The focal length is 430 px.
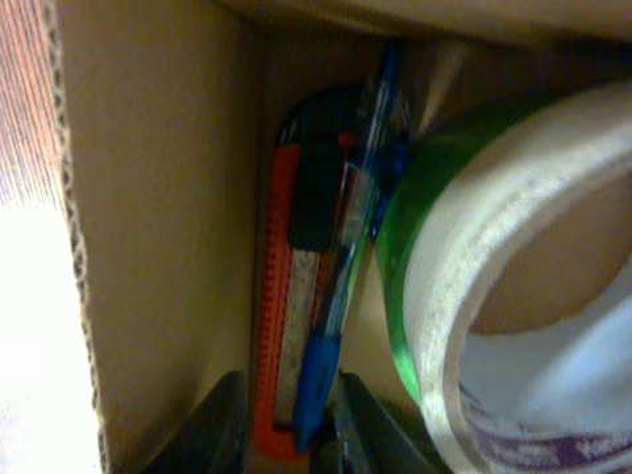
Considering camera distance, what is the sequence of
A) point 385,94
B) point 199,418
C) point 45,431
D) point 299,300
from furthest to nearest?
point 45,431 > point 299,300 > point 385,94 > point 199,418

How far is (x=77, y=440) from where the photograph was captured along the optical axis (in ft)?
0.64

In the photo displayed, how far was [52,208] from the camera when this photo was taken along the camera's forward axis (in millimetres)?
151

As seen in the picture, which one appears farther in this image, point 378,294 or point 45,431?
point 45,431

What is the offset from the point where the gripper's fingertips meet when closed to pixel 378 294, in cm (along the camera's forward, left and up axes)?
(5.6, -2.7, 1.5)

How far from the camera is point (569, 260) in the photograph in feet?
0.49

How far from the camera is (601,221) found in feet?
0.47

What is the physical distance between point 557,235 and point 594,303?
0.099ft

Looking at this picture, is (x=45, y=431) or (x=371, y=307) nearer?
(x=371, y=307)

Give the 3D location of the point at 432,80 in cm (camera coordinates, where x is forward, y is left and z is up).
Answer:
(13.0, -3.5, 4.7)

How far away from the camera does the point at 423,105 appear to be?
0.13 metres

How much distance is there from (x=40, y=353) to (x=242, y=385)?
137 millimetres

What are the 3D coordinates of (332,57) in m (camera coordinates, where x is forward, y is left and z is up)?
(0.127, -0.005, 0.054)

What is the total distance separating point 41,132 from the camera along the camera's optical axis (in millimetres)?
141

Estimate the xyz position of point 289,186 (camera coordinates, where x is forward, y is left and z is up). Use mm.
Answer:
(135, 9, 16)

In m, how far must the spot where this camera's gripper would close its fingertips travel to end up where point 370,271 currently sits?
0.06

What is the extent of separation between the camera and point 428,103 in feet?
0.43

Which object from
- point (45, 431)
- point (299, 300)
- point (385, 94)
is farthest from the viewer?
point (45, 431)

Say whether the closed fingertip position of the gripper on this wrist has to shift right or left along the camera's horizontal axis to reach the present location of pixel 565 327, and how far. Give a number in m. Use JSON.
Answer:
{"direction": "right", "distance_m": 0.094}

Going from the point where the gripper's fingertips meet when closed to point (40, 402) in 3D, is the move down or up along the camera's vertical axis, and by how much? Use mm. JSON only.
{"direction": "down", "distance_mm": 41}

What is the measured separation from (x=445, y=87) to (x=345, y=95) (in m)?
0.03

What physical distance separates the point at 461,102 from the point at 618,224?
0.07 metres

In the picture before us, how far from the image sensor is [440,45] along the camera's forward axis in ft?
0.41

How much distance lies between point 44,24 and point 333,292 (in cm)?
12.7

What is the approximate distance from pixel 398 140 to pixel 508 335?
8.5cm

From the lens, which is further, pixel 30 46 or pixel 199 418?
pixel 30 46

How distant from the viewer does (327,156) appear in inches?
5.11
